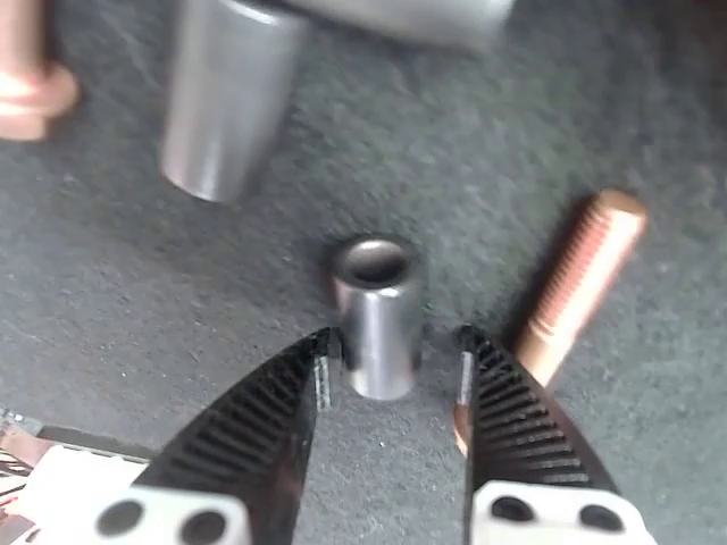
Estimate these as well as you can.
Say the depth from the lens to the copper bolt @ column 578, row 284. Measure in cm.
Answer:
10.8 cm or so.
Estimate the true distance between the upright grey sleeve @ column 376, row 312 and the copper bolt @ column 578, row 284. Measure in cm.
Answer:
The distance is about 4.3 cm.
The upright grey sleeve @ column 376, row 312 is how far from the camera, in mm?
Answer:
Its depth is about 114 mm.
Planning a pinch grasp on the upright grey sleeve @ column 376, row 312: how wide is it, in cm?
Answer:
About 2.0 cm, judging by the image.
